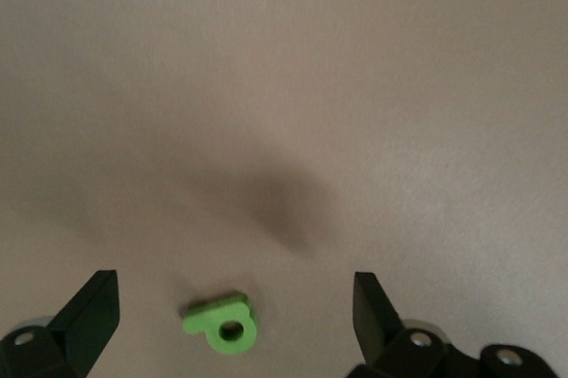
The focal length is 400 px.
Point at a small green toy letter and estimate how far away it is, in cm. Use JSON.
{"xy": [227, 319], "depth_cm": 18.4}
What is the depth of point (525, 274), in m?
0.185
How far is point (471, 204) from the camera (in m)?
0.181
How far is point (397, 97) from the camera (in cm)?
17.6
